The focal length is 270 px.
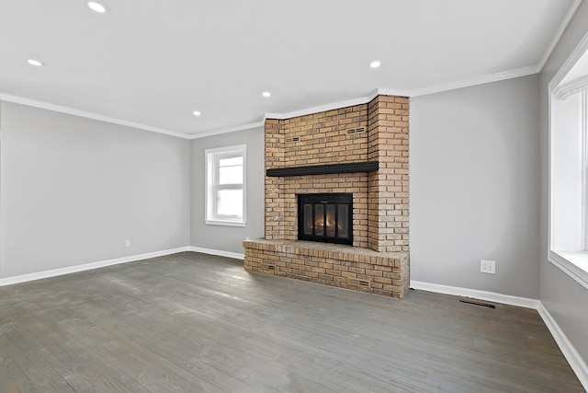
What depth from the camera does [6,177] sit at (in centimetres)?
358

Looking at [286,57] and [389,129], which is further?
[389,129]

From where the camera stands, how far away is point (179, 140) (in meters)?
5.71

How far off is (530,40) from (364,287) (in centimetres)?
291

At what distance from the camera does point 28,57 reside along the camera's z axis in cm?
262

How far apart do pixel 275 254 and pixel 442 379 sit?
8.57 ft

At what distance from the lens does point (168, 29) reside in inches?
86.4

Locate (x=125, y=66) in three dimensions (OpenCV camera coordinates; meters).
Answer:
(-1.74, -1.34, 2.80)

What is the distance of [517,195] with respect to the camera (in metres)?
2.92

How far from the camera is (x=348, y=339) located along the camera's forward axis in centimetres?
222

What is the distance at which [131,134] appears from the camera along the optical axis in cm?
491

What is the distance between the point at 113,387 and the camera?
1.65 m

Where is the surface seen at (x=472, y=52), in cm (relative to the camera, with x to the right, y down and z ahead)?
(169, -135, 256)

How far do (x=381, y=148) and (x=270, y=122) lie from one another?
190cm

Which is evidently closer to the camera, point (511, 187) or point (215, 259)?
point (511, 187)

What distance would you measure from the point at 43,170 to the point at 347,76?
4.38m

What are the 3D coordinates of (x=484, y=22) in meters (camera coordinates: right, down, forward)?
(1.49, -1.36, 2.12)

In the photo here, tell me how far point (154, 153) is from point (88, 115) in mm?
1188

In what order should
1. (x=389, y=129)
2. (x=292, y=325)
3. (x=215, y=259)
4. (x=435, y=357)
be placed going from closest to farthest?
(x=435, y=357)
(x=292, y=325)
(x=389, y=129)
(x=215, y=259)

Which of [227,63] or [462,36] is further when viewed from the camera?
[227,63]

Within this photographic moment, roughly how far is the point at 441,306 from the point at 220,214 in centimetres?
419

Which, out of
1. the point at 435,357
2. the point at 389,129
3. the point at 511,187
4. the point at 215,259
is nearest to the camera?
the point at 435,357

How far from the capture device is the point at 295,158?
441cm
